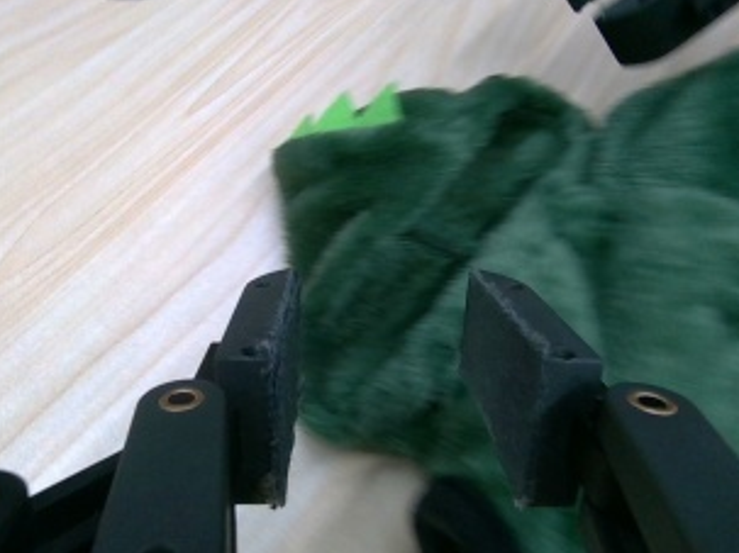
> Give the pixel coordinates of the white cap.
There isn't a white cap in this view.
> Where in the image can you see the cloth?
column 579, row 232
